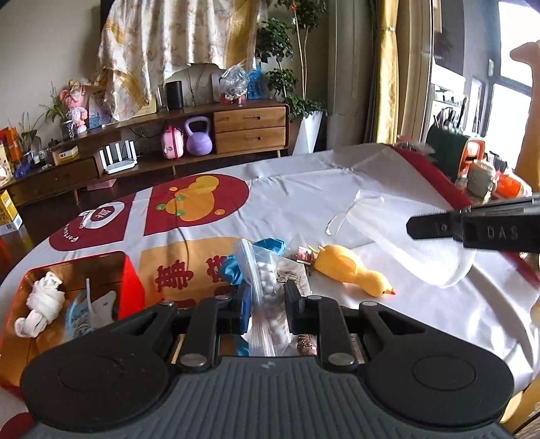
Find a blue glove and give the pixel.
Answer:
[273,245]

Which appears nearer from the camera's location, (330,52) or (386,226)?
(386,226)

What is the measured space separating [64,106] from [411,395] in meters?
2.141

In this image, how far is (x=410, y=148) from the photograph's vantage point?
0.603 meters

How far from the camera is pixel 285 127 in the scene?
1702 millimetres

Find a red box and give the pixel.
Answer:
(130, 280)

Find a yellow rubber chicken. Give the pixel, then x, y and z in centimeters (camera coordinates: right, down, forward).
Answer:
(351, 270), at (10.4, 5.6, 29.8)

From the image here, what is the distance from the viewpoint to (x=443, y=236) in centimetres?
13.7

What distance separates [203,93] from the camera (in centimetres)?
170.7

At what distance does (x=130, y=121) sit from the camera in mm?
1461

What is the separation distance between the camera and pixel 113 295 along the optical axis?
26.6cm

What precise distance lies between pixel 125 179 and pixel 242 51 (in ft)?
4.280

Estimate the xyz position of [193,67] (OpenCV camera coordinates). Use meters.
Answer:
(-0.547, -1.170, 1.557)

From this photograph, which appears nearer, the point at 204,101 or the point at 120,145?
the point at 120,145

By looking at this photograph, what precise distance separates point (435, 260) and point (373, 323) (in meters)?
0.121

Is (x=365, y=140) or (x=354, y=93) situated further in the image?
(x=365, y=140)

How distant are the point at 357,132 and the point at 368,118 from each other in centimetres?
15.8

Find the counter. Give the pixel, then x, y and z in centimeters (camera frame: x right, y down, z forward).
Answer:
[338,189], at (15.4, -7.7, 53.2)

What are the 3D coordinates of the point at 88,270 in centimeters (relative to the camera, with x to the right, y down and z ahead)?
(-24.0, 6.1, 27.5)

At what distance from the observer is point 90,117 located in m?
1.425

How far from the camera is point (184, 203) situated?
48.7cm

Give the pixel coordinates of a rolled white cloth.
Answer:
[42, 304]
